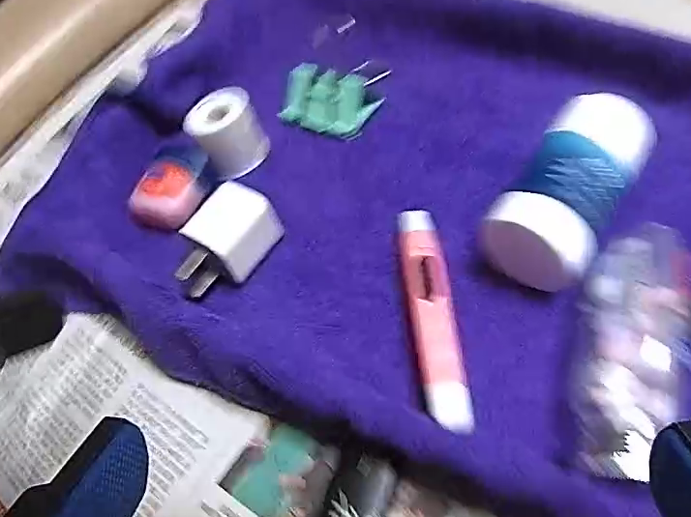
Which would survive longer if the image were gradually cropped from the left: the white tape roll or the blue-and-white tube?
the blue-and-white tube
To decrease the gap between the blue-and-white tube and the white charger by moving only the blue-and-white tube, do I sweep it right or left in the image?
left
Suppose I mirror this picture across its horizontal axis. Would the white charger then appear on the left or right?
left
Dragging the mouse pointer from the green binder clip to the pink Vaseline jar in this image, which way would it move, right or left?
left
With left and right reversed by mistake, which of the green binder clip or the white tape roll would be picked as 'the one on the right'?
the white tape roll
